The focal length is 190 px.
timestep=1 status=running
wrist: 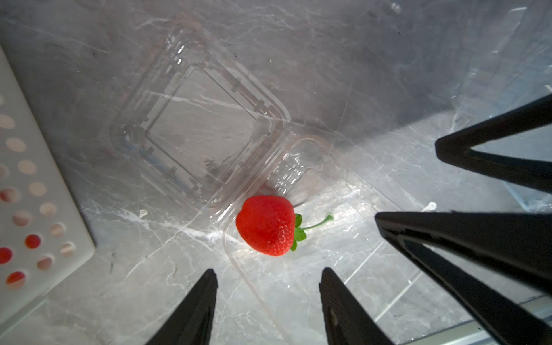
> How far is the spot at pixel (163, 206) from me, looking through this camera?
The depth is 15.8 centimetres.
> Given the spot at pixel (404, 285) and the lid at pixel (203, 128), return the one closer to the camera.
The lid at pixel (203, 128) is nearer the lens.
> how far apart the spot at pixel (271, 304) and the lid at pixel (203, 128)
Looks like 15.7 centimetres.
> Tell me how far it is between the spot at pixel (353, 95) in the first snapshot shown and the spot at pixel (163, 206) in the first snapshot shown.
approx 17.6 centimetres
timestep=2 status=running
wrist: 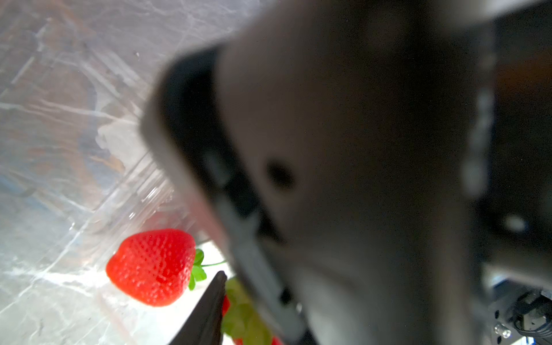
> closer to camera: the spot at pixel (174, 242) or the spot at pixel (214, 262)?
I'd say the spot at pixel (174, 242).
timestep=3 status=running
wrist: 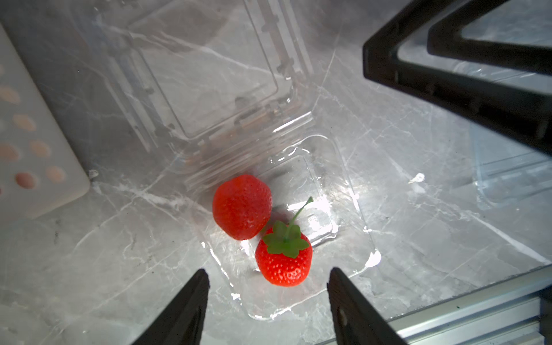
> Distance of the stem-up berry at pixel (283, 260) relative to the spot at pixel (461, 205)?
~16.5 centimetres
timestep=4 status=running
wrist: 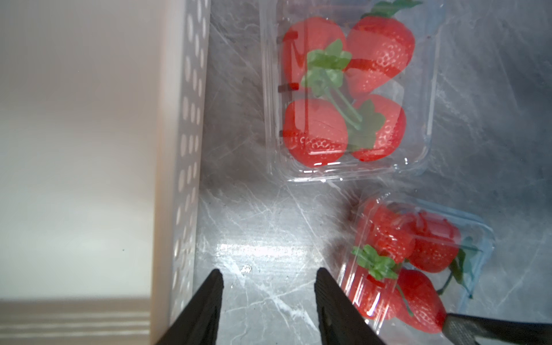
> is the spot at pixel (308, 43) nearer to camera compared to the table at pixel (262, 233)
Yes
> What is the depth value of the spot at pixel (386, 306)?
Close to 14.5 centimetres.
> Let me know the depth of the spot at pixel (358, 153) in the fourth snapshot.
Depth: 11.3 centimetres.
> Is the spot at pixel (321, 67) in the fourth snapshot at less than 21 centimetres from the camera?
Yes
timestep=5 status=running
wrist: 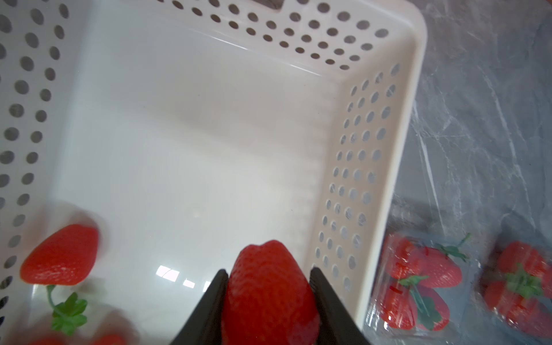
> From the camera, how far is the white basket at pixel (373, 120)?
Its depth is about 14.2 centimetres.
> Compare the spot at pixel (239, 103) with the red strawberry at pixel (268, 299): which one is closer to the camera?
The red strawberry at pixel (268, 299) is the nearer one.
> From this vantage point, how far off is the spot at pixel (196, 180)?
17.9 centimetres, roughly.
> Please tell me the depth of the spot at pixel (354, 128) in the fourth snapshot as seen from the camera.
It's 11.0 centimetres away.
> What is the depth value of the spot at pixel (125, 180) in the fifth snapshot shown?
Close to 16.9 centimetres.
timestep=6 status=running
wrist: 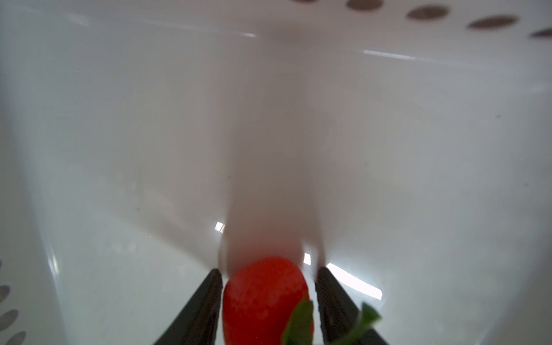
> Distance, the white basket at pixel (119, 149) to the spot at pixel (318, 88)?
Best guess: 8.6 centimetres.
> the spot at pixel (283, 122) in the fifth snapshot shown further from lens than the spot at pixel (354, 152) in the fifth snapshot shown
Yes
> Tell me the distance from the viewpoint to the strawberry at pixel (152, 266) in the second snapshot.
It's 10.2 centimetres away.
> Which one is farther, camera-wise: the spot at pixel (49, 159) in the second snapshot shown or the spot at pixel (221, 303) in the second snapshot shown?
I think the spot at pixel (49, 159) in the second snapshot shown.
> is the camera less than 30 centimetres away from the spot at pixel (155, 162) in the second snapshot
Yes
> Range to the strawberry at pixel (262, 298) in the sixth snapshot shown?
7.6 centimetres, roughly.
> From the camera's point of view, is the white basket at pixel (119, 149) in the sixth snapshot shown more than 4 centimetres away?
Yes
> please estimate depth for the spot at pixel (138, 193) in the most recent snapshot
It's 8.9 centimetres away.
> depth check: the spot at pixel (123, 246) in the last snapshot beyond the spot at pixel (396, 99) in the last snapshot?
Yes
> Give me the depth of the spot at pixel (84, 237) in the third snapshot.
Its depth is about 14.1 centimetres.
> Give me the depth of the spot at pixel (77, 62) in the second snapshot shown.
I'd estimate 10.9 centimetres.
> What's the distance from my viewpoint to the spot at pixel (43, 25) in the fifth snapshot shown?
The camera is 13.1 centimetres from the spot at pixel (43, 25) in the fifth snapshot shown.
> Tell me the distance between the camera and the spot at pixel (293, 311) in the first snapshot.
Its depth is about 17.8 centimetres.
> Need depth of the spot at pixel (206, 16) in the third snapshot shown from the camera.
Roughly 12.4 centimetres from the viewpoint.
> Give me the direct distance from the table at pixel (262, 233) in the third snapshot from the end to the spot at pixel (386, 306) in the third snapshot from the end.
I get 10.6 centimetres.
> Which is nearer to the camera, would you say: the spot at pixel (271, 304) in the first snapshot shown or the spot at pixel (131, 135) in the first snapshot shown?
The nearer one is the spot at pixel (131, 135) in the first snapshot shown.
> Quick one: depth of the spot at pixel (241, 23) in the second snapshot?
12.1 centimetres, roughly.
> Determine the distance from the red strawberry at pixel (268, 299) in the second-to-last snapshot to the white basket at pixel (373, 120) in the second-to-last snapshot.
The distance is about 13.2 centimetres.
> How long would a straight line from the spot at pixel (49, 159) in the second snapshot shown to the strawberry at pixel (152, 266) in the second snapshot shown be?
I get 8.8 centimetres.
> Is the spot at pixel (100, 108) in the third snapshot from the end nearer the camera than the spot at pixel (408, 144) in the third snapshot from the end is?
Yes
